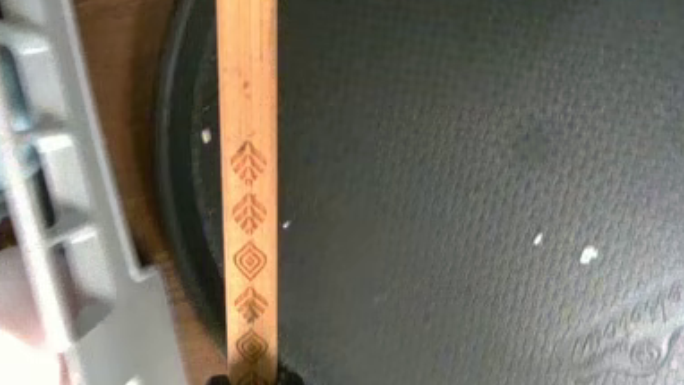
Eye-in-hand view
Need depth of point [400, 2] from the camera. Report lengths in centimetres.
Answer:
about 28.1 cm
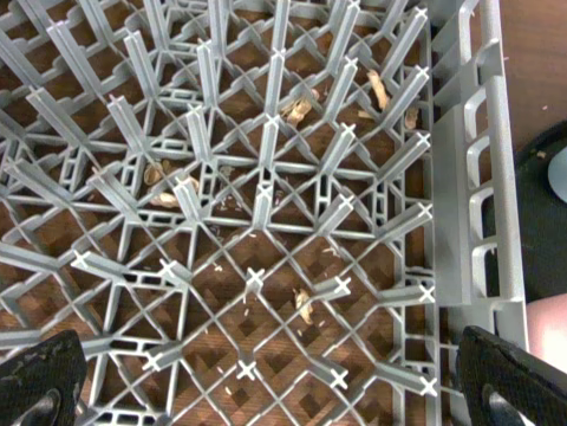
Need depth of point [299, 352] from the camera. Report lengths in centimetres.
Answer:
about 30.8 cm
